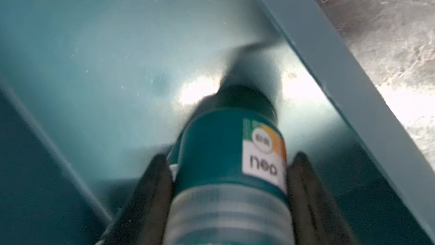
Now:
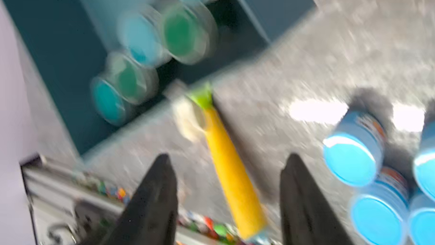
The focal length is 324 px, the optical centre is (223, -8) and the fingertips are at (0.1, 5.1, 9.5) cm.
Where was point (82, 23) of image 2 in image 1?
[42, 166]
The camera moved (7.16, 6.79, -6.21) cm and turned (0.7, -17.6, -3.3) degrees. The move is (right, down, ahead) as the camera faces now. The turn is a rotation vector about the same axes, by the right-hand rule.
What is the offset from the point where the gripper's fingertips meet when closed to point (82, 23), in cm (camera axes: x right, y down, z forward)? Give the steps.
Match in image 1: (42, 166)
Lens distortion: small
With the camera's turn undone = (42, 166) rotated by (-0.7, 17.6, 3.3) degrees = (147, 144)
Parallax in y = 144 - 23 = 121 px
Pixels from centre = 144 - (-8) = 152 px
Depth = (focal length * move down - pixels from centre * move ahead) / parallax = (324 * 6.79 - 152 * (-6.21)) / 121 = (2199.96 - (-943.92)) / 121 = 3143.88 / 121 = 26.0 cm
Right of the camera ~ -11.3 cm
Down from the camera ~ 2.3 cm
From the fingertips = (right, down, depth) - fingertips = (-11.3, 2.3, 26.0) - (0.1, 5.1, 9.5) = (-11.4, -2.8, 16.5) cm
Would closing now pinch that exact spot? no
